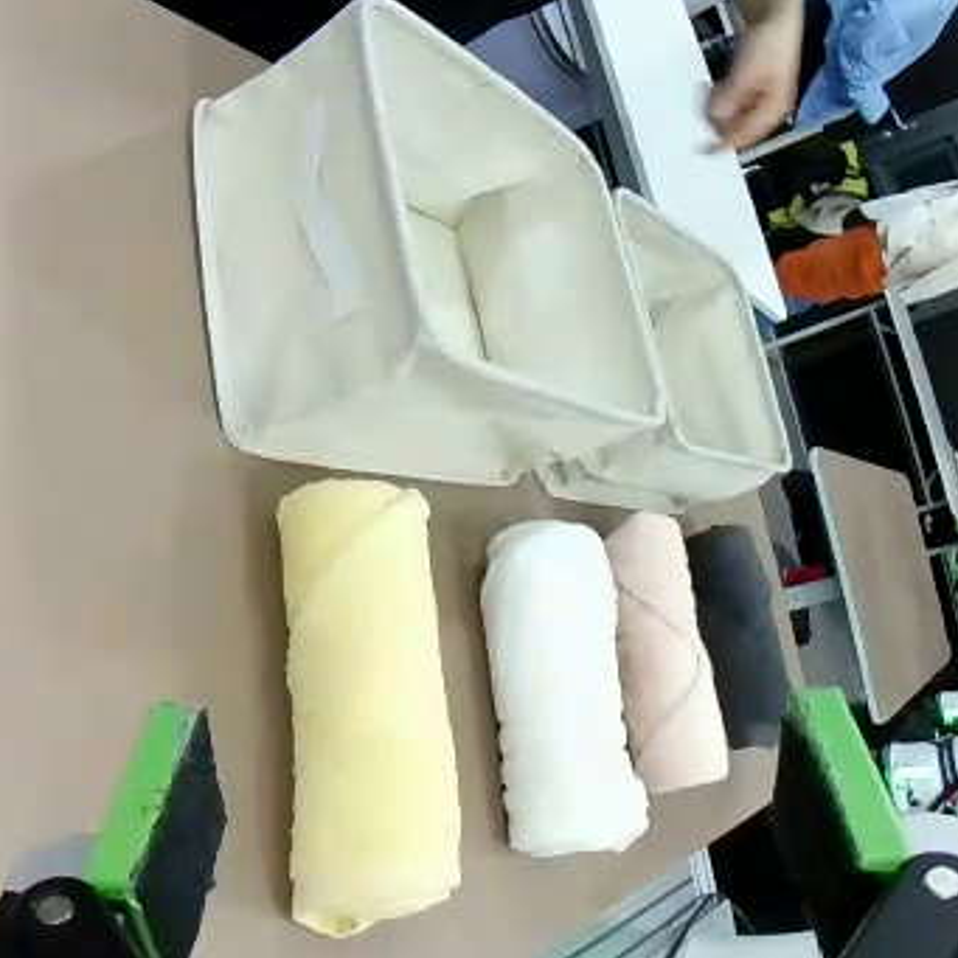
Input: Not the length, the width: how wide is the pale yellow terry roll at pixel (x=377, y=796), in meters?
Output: 0.072 m.
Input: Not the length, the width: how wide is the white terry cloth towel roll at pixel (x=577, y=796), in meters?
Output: 0.078 m.
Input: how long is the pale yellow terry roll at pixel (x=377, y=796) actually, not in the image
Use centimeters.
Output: 21.0 cm.
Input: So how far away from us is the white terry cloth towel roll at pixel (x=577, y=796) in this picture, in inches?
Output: 22.5 in.
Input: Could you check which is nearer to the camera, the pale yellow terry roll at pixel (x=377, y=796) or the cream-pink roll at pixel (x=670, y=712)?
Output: The pale yellow terry roll.
